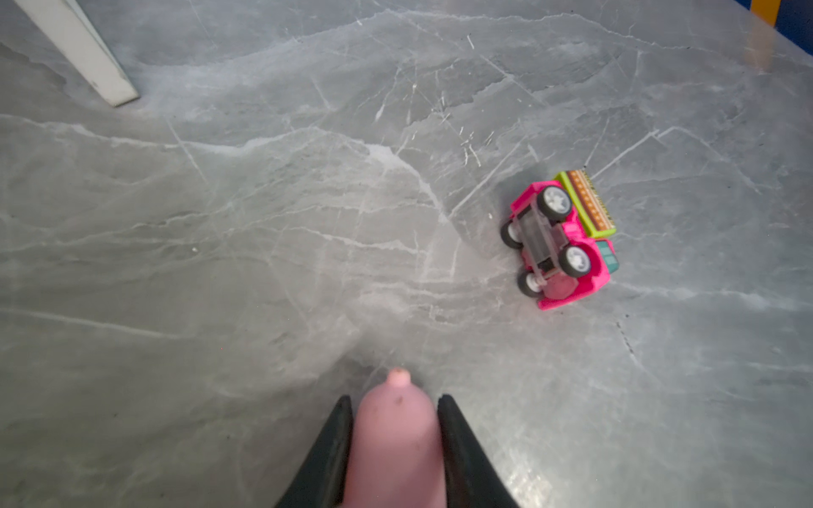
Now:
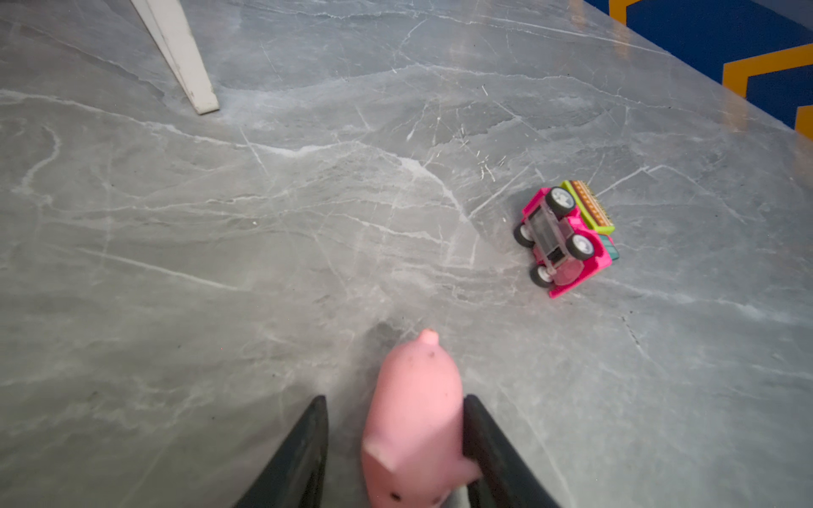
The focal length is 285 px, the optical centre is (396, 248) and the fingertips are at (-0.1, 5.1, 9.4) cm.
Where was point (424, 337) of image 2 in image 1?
[393, 379]
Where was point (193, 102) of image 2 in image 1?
[100, 93]
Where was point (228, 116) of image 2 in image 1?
[151, 106]
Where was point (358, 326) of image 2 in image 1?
[323, 367]
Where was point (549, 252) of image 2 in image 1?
[540, 261]
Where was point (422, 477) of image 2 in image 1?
out of view
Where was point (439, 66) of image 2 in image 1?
[415, 11]
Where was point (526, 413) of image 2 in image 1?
[508, 446]
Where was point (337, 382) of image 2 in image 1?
[300, 436]
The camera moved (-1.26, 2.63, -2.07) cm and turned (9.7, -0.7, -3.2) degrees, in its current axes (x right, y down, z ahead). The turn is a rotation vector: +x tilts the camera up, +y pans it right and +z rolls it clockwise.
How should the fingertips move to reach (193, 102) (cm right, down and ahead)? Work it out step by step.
Same point in image 1: (100, 93)
Lens distortion: small
Without the rotation = (100, 93) rotated by (-9.7, 0.7, 3.2) degrees = (136, 138)
Parallax in x = 136 - 193 = -57 px
Pixels from centre = 136 - 396 = -260 px
Depth = (focal length * move right - pixels from centre * move ahead) / parallax = (285 * (-1.26) - (-260) * (-2.07)) / (-57) = (-359.1 - 538.2) / (-57) = -897.3 / (-57) = 15.7 cm
Right of the camera ~ -11.2 cm
Down from the camera ~ -7.5 cm
Offset = (right, down, depth) - fingertips = (-11.2, -7.5, 15.7) - (-0.1, 5.1, 9.4) = (-11.1, -12.6, 6.3) cm
Between the fingers? no
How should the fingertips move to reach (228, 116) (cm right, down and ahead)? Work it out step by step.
Same point in image 1: (151, 106)
Lens distortion: small
Without the rotation = (151, 106) rotated by (-9.7, 0.7, 3.2) degrees = (180, 151)
Parallax in x = 180 - 228 = -48 px
Pixels from centre = 180 - 396 = -216 px
Depth = (focal length * move right - pixels from centre * move ahead) / parallax = (285 * (-1.26) - (-216) * (-2.07)) / (-48) = (-359.1 - 447.12) / (-48) = -806.22 / (-48) = 16.8 cm
Right of the camera ~ -9.9 cm
Down from the camera ~ -7.3 cm
Offset = (right, down, depth) - fingertips = (-9.9, -7.3, 16.8) - (-0.1, 5.1, 9.4) = (-9.8, -12.4, 7.4) cm
Between the fingers? no
